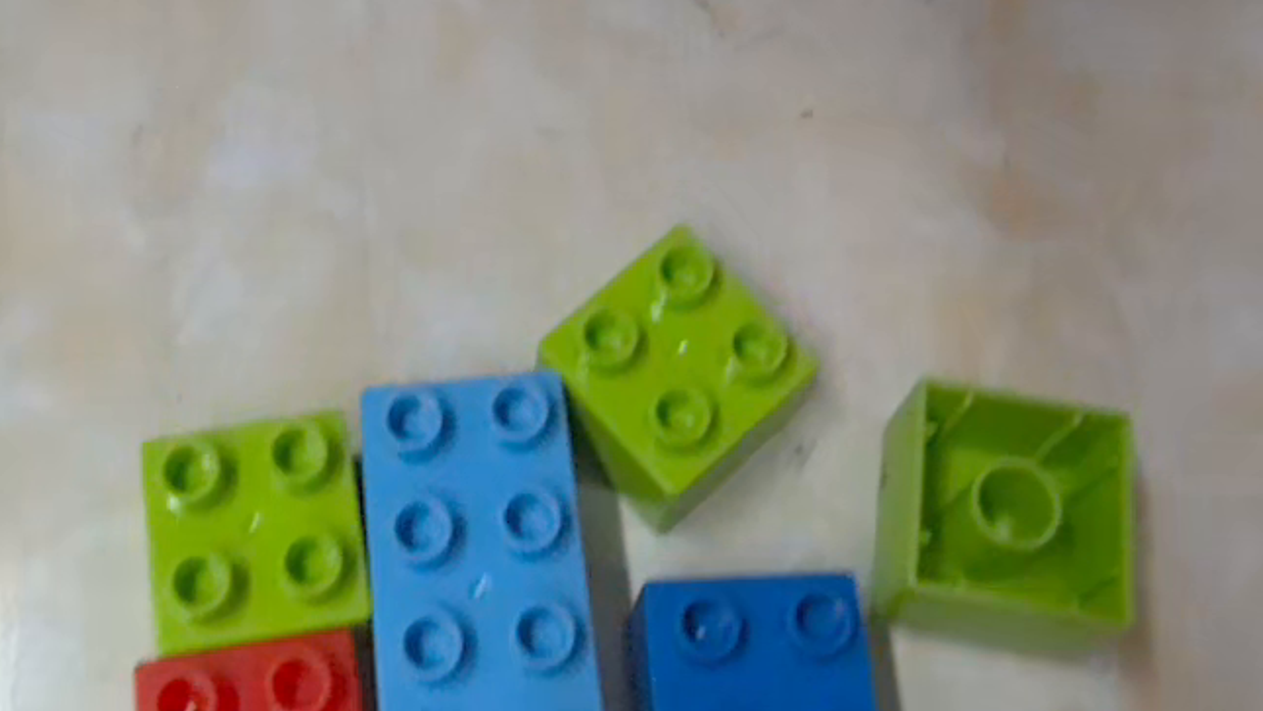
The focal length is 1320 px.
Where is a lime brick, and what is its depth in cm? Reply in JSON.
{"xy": [686, 375], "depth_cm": 20.4}
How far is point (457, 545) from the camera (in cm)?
19.5
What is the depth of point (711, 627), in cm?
18.9
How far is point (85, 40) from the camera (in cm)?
25.0
